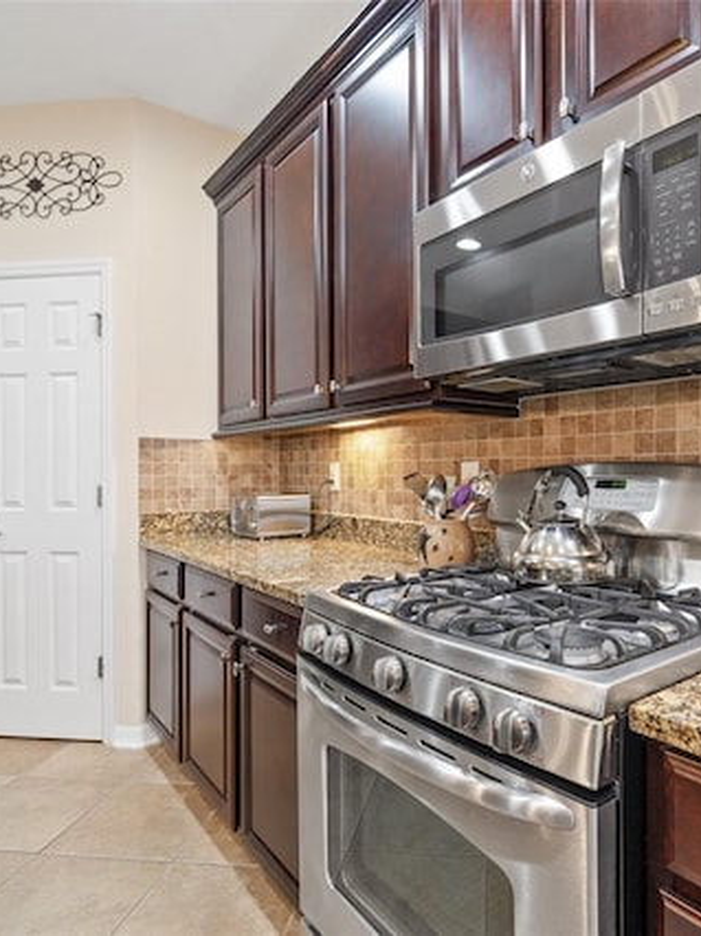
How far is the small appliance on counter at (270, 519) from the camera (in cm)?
280.7
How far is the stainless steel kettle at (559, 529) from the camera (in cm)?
142.6
